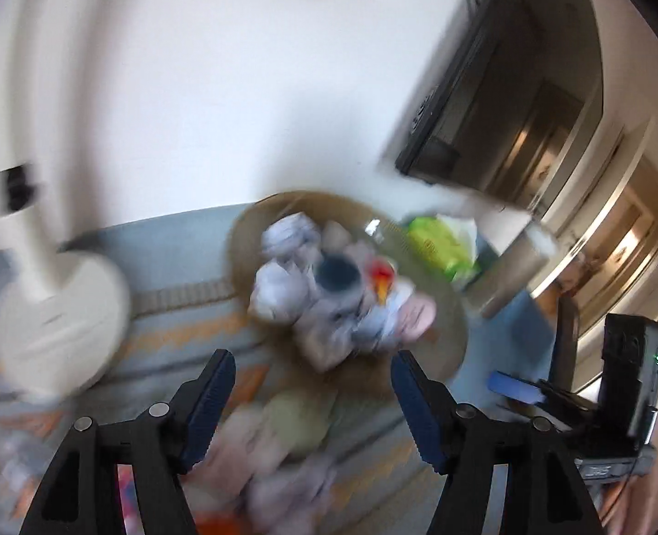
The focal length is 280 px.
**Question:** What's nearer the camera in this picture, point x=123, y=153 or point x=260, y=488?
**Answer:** point x=260, y=488

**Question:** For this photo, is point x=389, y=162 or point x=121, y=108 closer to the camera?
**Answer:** point x=121, y=108

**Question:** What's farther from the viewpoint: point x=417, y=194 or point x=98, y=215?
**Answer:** point x=417, y=194

